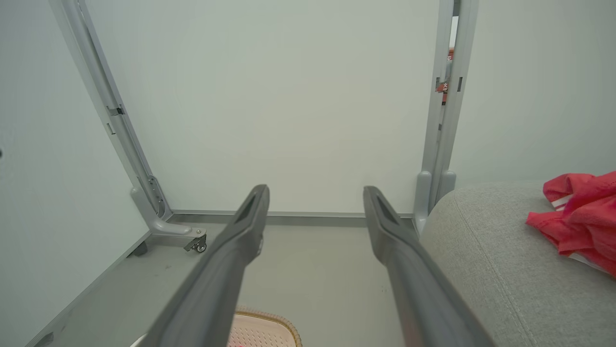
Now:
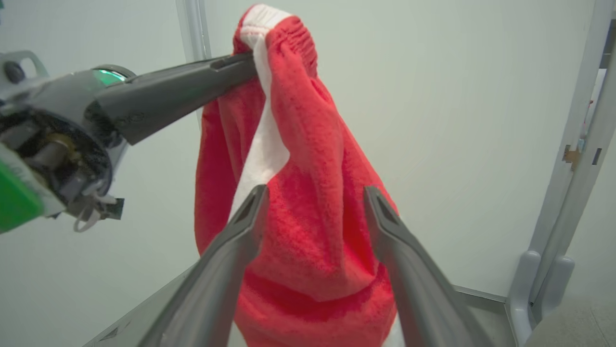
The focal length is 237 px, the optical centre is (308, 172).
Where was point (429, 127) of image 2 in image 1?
[330, 76]
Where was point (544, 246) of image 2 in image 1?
[433, 165]
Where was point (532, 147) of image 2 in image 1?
[412, 84]
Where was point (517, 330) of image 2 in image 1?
[421, 235]
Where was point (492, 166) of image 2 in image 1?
[385, 105]
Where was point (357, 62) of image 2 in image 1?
[255, 17]
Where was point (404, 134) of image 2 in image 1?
[310, 86]
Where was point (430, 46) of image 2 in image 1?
out of view
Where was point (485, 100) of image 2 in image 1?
[371, 45]
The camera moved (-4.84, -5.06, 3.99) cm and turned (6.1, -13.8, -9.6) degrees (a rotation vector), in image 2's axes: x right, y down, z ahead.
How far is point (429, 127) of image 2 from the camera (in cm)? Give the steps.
Match in image 1: (330, 76)
Lens distortion: small
Corrected for the turn = (330, 76) rotated by (-6.1, 13.8, 9.6) degrees = (402, 109)
Disparity in x = 402 - 429 = -27 px
Pixels from centre = 402 - 308 = 94 px
Depth = (focal length * move right - pixels from centre * move ahead) / disparity = (237 * (-4.84) - 94 * 3.99) / (-27) = (-1147.08 - 375.06) / (-27) = -1522.14 / (-27) = 56.4 cm
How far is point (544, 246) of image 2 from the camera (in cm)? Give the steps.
Match in image 1: (433, 165)
Lens distortion: too large to triangulate
Depth by eye ≈ 52.0 cm
